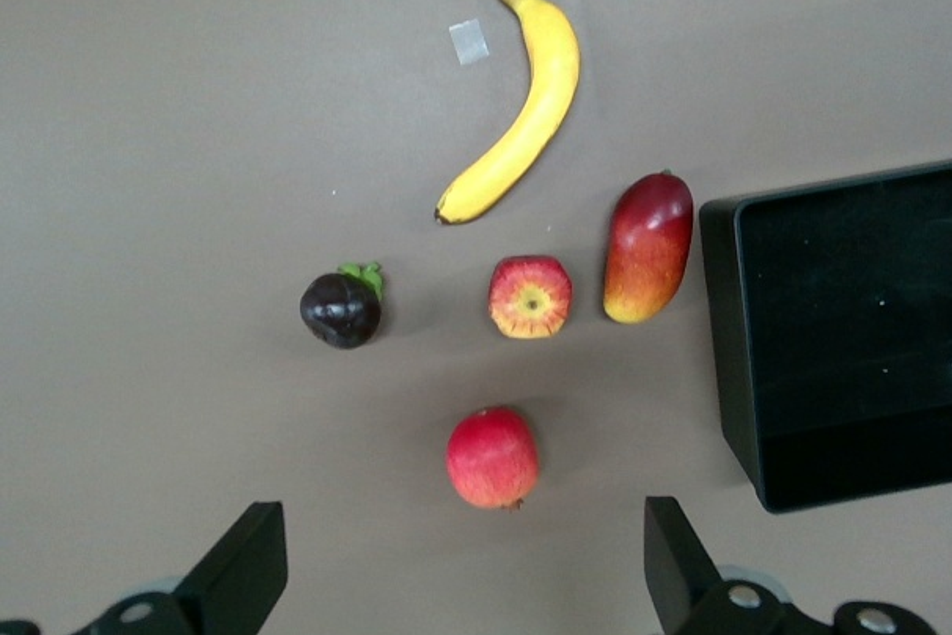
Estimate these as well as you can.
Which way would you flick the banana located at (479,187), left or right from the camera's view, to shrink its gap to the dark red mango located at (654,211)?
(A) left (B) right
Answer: B
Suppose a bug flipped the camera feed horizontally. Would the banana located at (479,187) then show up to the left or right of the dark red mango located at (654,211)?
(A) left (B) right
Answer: B
